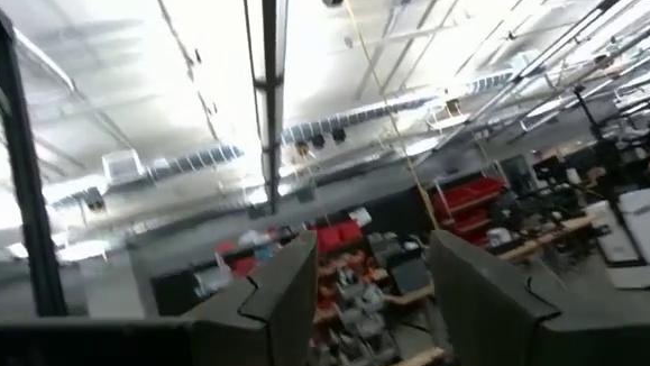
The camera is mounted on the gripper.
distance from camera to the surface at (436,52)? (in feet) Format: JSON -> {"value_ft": 13.1}
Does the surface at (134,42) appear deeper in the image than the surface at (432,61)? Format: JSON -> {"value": false}
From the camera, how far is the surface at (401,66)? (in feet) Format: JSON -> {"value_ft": 13.3}
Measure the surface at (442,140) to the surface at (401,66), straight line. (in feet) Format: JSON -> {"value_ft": 4.9}
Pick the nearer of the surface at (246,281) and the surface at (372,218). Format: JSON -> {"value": "surface at (246,281)"}
